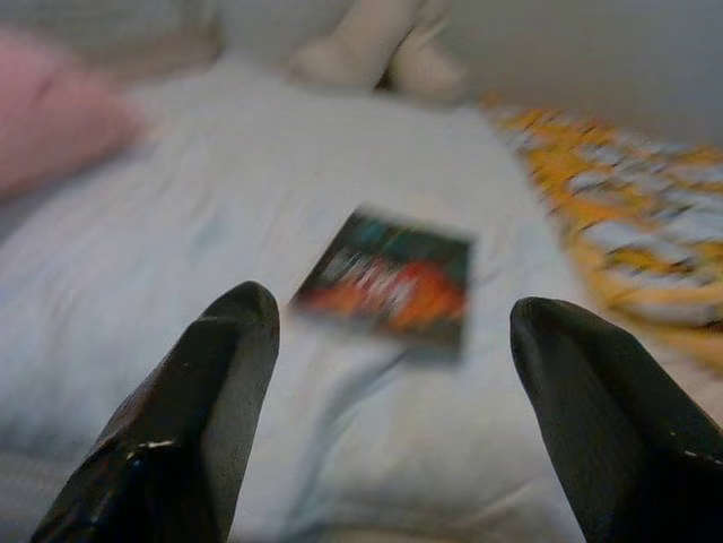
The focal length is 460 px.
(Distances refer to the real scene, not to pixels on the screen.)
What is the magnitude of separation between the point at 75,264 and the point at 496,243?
0.435 metres

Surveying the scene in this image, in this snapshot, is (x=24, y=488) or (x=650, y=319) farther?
(x=650, y=319)

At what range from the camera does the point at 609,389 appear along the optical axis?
0.066 metres

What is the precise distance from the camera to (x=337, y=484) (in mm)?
295

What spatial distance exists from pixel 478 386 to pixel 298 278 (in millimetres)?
179

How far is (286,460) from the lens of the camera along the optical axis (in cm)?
29.0

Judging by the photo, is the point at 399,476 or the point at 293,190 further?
the point at 293,190

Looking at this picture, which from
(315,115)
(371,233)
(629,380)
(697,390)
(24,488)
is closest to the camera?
(629,380)

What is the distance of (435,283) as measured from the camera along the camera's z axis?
1.425 ft

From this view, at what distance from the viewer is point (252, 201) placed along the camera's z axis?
0.543 metres

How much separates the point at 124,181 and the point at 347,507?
434 mm

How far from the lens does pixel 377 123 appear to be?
95.7cm

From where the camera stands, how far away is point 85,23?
837 mm

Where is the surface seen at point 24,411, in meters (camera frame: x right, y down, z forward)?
(-0.215, 0.092, 0.298)

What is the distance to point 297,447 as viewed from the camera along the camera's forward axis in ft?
0.974

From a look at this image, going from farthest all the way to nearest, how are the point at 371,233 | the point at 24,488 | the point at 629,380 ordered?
1. the point at 371,233
2. the point at 24,488
3. the point at 629,380

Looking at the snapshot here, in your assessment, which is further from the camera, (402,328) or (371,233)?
(371,233)

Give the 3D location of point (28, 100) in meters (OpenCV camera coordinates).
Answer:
(-0.293, -0.150, 0.410)

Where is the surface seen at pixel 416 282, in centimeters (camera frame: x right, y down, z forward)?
(5.3, 1.3, 43.0)

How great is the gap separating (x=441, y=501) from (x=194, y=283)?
25.5cm

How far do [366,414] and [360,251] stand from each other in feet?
0.603

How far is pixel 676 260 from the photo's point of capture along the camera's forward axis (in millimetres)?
564

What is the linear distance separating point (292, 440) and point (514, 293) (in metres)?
0.266
